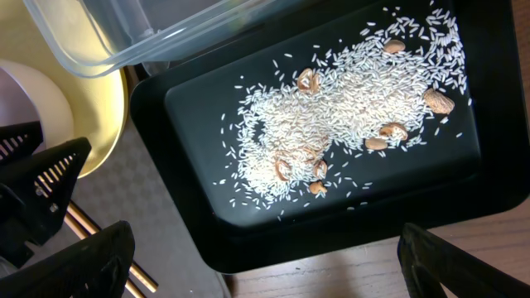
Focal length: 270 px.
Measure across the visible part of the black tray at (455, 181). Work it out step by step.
Physical span ≈ 27.3 cm
Opposite edges: (157, 165), (520, 81)
Apparent span = √((520 − 157)² + (165 − 81)²) = 373 px
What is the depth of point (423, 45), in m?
0.209
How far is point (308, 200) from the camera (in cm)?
26.0
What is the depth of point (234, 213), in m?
0.274
